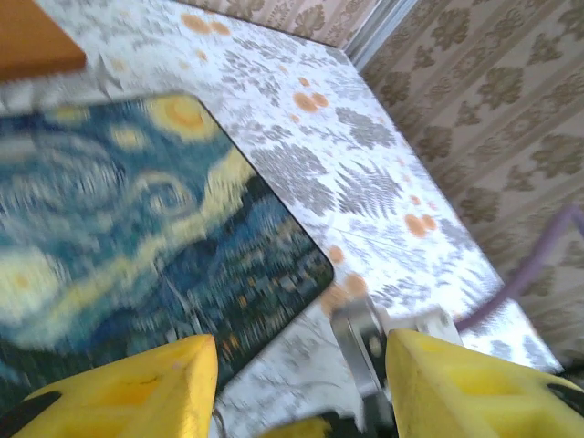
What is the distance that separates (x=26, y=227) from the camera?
6.18 inches

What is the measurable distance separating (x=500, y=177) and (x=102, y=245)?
23.95 inches

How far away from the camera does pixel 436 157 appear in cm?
66.4

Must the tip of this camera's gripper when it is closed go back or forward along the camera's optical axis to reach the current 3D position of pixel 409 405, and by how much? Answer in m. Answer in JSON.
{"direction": "back", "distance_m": 0.017}

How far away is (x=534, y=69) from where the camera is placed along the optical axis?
535 mm

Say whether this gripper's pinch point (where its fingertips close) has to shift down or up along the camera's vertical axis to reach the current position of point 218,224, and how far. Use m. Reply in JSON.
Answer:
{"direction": "up", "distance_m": 0.031}

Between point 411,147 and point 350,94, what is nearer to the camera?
point 350,94

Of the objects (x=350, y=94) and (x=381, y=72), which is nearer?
(x=350, y=94)

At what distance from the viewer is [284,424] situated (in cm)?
20.7

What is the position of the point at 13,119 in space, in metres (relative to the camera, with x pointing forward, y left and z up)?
(0.180, 0.144, 0.051)

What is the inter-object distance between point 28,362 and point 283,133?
1.205 ft

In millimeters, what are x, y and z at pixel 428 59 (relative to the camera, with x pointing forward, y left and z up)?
(652, -246, 296)

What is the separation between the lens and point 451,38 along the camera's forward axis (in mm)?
618

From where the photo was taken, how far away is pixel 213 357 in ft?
0.299

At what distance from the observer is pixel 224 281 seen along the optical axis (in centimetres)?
19.6

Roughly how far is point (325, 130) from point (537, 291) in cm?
42.7

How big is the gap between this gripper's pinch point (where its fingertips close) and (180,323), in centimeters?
9.7

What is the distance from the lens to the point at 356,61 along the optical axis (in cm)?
73.5

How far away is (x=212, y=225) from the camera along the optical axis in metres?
0.211

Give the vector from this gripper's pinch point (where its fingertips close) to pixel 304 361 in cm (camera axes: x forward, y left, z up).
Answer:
(20.0, -0.6, -8.4)

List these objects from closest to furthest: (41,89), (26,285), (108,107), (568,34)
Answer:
(26,285) < (108,107) < (41,89) < (568,34)

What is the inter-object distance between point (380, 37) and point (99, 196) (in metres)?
0.689

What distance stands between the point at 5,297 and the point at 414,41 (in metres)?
0.728

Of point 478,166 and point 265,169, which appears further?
point 478,166

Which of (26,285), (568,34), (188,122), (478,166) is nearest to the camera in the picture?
(26,285)

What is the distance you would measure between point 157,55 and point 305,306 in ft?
1.126

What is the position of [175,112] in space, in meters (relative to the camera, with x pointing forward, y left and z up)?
(0.244, 0.082, 0.074)
